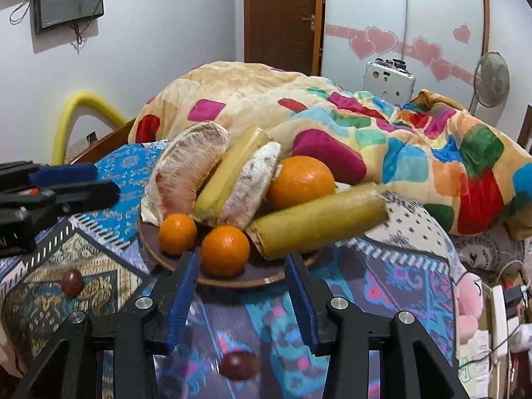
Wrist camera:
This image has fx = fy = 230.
If image x increased to the left instead, would the x of the dark red grape-like fruit at <71, 281> minus the x of the big orange at <301, 182> be positive or negative?
A. negative
B. positive
Answer: B.
Which side of the yellow foam tube, left or right in the camera view, faces away from the big orange at <301, 182>?
A. left
B. right
Answer: A.
Moving straight at a fixed speed, which of the yellow foam tube or the dark red grape-like fruit at <71, 281> would take the camera more seconds to touch?
A. the yellow foam tube
B. the dark red grape-like fruit
Answer: A.
